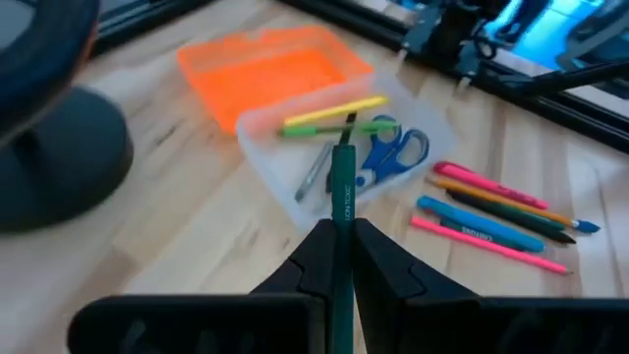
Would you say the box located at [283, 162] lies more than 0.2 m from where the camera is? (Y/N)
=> Y
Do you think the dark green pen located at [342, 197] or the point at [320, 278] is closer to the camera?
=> the point at [320, 278]
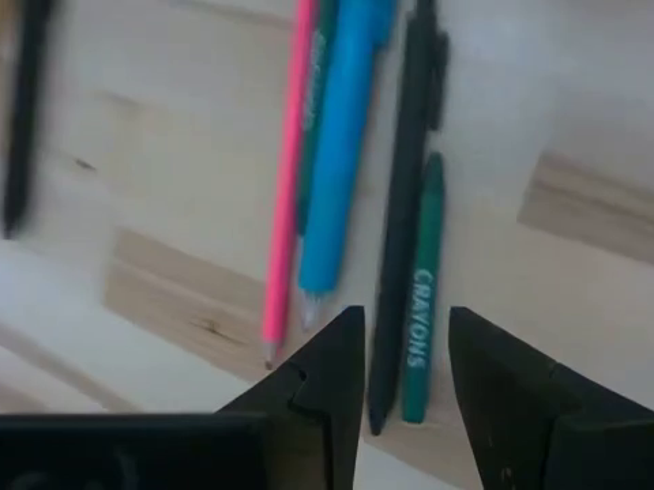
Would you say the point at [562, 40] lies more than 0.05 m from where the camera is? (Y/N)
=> Y
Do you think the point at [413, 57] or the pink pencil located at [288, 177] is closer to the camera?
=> the point at [413, 57]
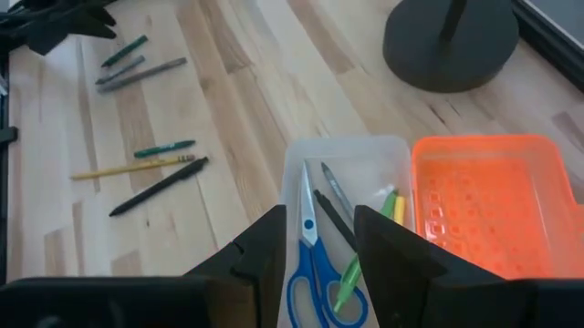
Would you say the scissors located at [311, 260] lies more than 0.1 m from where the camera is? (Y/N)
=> Y
